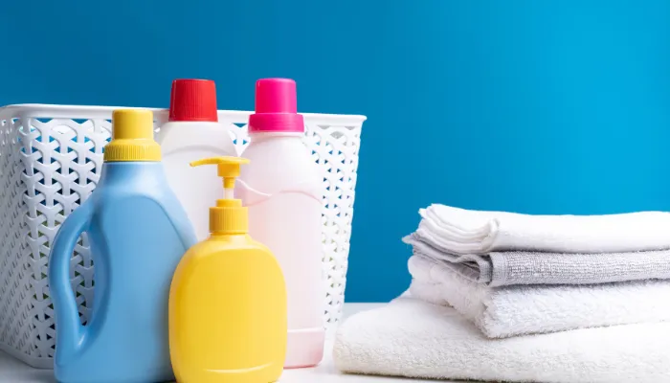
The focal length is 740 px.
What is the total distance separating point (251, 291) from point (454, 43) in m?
0.75

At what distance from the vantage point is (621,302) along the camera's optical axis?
2.50 ft

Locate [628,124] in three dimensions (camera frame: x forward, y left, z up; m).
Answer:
(1.30, -0.51, 0.12)

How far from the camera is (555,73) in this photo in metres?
1.29

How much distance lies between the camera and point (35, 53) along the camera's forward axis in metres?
1.17

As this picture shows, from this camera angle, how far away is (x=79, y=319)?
2.42 ft

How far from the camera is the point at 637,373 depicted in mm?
713

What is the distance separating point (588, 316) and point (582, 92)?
0.65m

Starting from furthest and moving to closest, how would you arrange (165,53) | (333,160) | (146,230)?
(165,53)
(333,160)
(146,230)

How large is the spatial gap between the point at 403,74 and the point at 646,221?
0.55 meters

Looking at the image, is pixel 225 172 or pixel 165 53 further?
pixel 165 53

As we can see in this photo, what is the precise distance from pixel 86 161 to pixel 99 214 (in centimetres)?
19

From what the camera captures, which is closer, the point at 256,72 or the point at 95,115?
the point at 95,115

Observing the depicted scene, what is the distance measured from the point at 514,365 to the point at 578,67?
732mm

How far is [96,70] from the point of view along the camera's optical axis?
1.19 meters

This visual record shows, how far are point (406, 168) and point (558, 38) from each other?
345 mm

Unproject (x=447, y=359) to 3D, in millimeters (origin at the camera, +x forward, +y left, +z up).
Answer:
(725, -109, -164)

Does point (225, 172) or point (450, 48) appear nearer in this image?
point (225, 172)

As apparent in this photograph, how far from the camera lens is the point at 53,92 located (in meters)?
1.18

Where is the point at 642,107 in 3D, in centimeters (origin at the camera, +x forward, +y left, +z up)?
(130, -54, 15)

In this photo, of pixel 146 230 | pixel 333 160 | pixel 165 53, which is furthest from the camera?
pixel 165 53

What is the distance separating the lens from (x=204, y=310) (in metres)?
0.65

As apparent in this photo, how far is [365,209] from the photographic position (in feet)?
4.16
